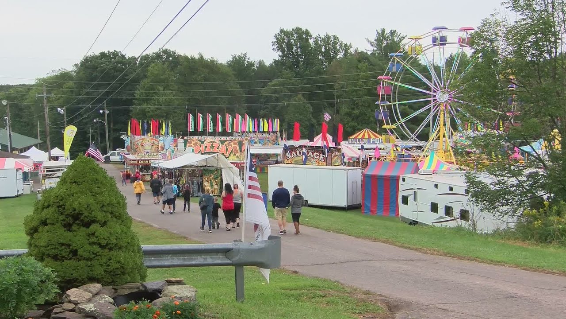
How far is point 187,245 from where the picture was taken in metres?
6.31

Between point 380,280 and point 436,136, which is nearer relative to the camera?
point 380,280

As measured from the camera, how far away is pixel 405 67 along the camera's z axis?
37.6 m

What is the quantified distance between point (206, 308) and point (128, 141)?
60.4 m

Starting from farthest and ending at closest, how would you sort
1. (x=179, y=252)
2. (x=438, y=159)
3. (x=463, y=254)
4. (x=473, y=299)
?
(x=438, y=159), (x=463, y=254), (x=473, y=299), (x=179, y=252)

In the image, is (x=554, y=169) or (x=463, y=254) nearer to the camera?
(x=463, y=254)

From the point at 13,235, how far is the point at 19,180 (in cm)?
2314

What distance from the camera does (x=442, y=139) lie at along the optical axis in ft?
114

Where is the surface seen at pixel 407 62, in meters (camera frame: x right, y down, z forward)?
(8.95, -6.97, 37.84)

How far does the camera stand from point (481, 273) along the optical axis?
10391 mm

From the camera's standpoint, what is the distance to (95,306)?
4.80 meters

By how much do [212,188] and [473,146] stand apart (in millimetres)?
19112

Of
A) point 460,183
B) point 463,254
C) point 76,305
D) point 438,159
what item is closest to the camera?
point 76,305

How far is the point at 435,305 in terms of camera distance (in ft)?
25.2

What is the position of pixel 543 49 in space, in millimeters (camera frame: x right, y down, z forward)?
(8413, -3553, 16953)

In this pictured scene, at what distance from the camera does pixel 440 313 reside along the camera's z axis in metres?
7.25

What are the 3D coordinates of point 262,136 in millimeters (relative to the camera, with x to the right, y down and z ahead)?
(-2652, -3060, 69125)

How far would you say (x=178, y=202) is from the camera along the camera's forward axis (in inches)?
1203

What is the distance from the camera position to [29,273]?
178 inches

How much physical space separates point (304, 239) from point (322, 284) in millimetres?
7165

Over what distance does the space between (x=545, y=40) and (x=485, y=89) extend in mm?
2327

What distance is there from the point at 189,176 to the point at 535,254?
2605 centimetres
